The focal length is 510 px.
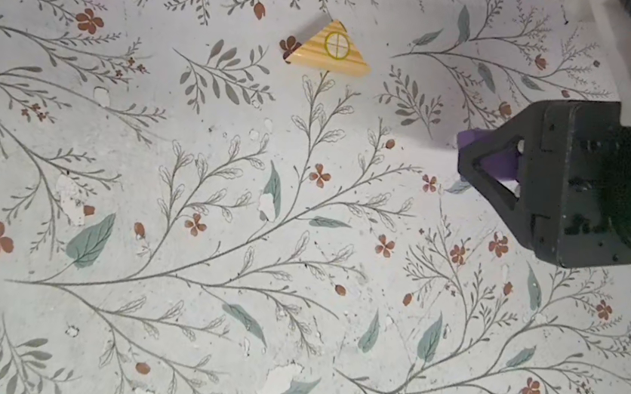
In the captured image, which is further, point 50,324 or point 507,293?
point 507,293

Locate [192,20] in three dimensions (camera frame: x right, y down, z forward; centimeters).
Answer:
(-7.8, -10.3, 30.4)

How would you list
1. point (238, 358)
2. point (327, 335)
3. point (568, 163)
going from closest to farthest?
1. point (568, 163)
2. point (238, 358)
3. point (327, 335)

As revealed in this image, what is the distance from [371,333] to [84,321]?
7.01 inches

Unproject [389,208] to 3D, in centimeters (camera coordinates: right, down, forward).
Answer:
(4.6, 0.7, 35.6)

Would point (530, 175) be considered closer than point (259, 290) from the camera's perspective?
Yes

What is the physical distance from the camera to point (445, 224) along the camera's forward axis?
1.229 feet

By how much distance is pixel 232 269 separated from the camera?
305 mm

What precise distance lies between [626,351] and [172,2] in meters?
0.414

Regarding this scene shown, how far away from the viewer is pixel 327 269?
1.090ft

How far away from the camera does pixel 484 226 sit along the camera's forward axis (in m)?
0.389

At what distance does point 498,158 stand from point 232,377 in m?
0.192

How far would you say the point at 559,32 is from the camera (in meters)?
0.438

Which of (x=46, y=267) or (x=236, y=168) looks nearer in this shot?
(x=46, y=267)

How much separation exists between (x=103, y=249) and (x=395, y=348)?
0.644 ft

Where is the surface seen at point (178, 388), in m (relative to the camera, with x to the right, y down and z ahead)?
(-0.080, 0.101, 0.286)

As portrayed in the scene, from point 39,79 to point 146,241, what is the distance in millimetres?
105

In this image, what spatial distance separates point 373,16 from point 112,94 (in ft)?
0.619

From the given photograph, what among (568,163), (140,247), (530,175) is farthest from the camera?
(140,247)

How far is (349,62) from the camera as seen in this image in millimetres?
335

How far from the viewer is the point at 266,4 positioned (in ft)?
1.074

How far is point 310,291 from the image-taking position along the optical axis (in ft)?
1.070

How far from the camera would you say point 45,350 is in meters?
0.256
